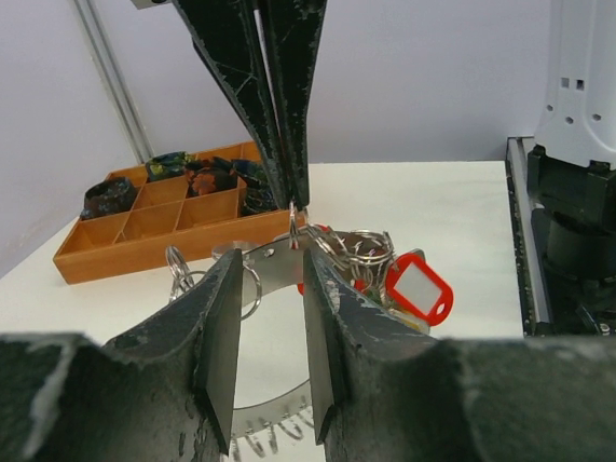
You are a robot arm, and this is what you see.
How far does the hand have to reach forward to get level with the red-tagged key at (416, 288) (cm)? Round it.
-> 1 cm.
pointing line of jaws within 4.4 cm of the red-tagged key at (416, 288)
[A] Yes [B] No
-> [B]
